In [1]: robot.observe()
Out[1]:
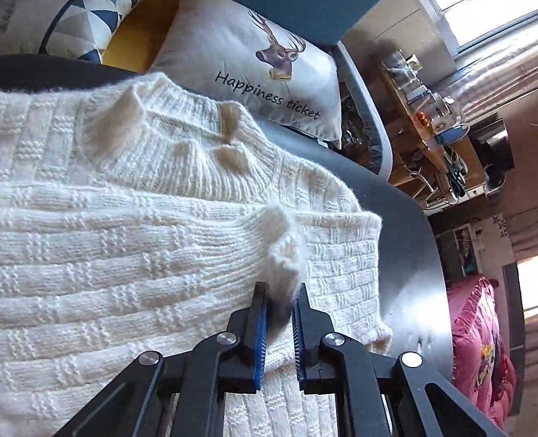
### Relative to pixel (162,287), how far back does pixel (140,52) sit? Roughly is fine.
About 0.27 meters.

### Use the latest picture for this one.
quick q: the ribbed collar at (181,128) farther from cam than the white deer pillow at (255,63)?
No.

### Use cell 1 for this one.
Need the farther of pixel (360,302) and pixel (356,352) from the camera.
Pixel (360,302).

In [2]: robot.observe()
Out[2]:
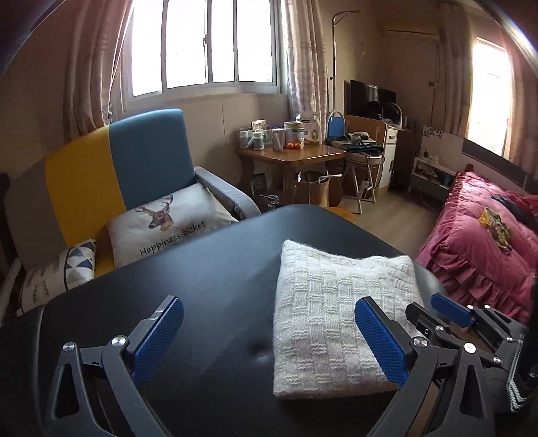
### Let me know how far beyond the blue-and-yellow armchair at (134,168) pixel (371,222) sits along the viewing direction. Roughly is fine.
About 0.76 meters.

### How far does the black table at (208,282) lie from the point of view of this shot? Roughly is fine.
About 0.38 meters.

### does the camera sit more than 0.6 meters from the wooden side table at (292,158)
Yes.

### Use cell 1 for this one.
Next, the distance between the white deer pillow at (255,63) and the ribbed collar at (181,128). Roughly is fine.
About 0.38 meters.

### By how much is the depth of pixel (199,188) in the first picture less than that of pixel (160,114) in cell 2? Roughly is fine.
0.59 meters.

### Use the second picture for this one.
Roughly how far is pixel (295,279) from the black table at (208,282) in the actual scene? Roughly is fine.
About 0.18 meters.

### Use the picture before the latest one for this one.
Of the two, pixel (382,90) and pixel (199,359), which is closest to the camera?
Pixel (199,359).

